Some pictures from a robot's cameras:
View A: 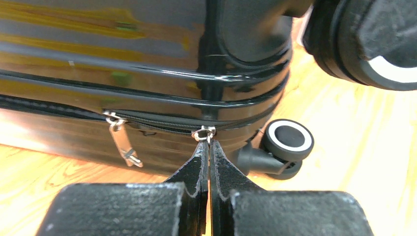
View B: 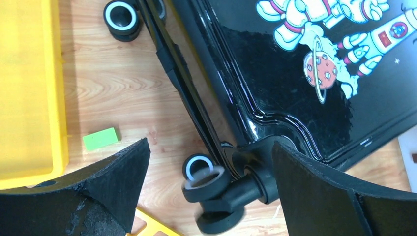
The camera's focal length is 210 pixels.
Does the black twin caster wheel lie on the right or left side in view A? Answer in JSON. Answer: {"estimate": "right"}
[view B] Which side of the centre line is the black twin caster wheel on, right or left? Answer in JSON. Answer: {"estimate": "left"}
